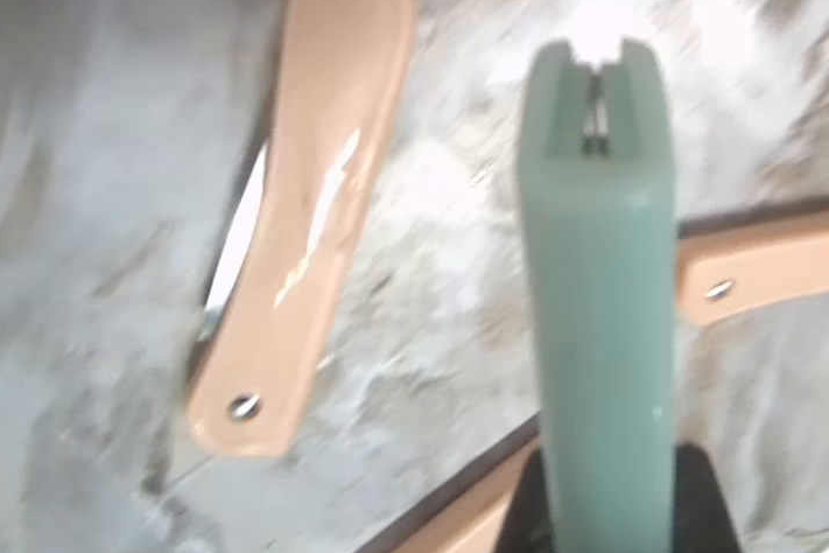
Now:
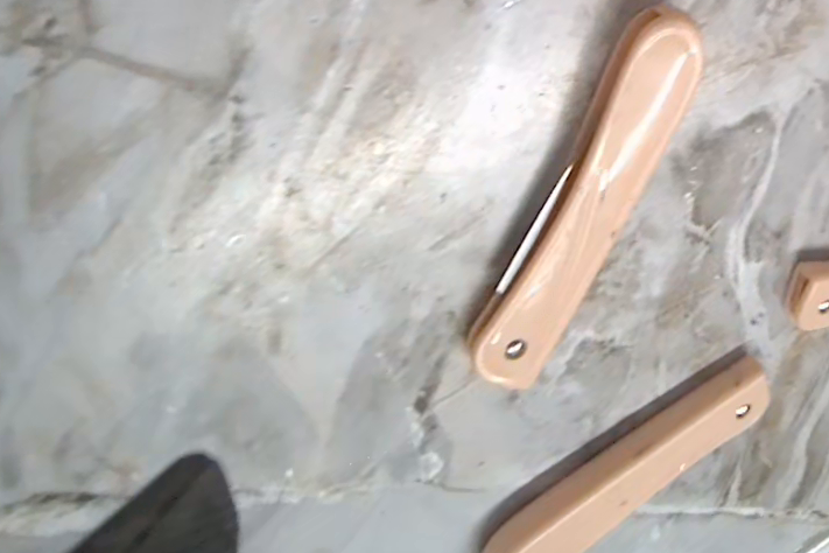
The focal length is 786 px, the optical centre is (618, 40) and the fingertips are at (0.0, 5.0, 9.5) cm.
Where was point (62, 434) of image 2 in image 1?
out of view
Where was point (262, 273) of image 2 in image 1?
out of view
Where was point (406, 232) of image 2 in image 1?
[46, 280]
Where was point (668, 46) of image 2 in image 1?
out of view
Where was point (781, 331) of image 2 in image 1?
[678, 327]
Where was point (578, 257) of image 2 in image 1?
[302, 283]
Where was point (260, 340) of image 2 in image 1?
out of view
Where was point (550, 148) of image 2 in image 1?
[235, 145]
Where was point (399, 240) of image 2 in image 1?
[39, 292]
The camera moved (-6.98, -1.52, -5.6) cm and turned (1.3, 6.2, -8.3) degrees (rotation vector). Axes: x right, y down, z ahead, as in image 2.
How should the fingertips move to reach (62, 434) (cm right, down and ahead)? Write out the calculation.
Same point in image 1: out of view, so can't triangulate
Estimated depth ~ 16.0 cm
Right of the camera ~ -11.3 cm
Down from the camera ~ 7.5 cm
From the fingertips = (right, down, depth) - fingertips = (-11.3, 7.5, 16.0) - (0.0, 5.0, 9.5) = (-11.3, 2.5, 6.5) cm
Between the fingers? no
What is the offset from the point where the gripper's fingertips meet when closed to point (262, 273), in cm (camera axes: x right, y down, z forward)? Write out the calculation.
Same point in image 1: out of view, so can't triangulate
Estimated depth ~ 16.8 cm
Right of the camera ~ -7.6 cm
Down from the camera ~ 4.6 cm
From the fingertips = (right, down, depth) - fingertips = (-7.6, 4.6, 16.8) - (0.0, 5.0, 9.5) = (-7.6, -0.4, 7.3) cm
Between the fingers? no
